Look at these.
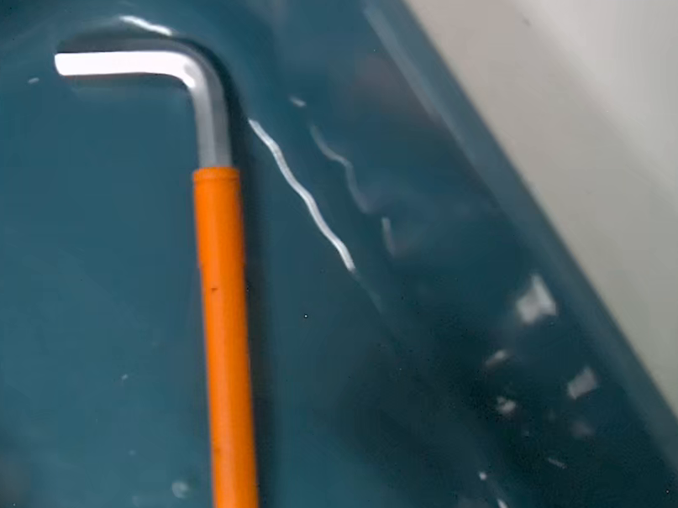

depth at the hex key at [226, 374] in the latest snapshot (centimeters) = 13
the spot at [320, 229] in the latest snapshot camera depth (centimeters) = 15
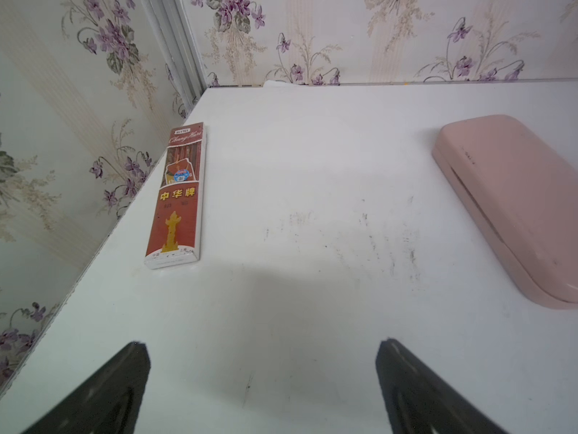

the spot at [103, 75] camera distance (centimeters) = 28
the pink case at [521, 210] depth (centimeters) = 20
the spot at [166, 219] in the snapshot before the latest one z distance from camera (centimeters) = 14
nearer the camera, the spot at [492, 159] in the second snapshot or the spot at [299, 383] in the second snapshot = spot at [299, 383] in the second snapshot
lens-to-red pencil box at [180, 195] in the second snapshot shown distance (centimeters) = 25
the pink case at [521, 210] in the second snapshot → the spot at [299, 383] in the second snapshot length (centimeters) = 20
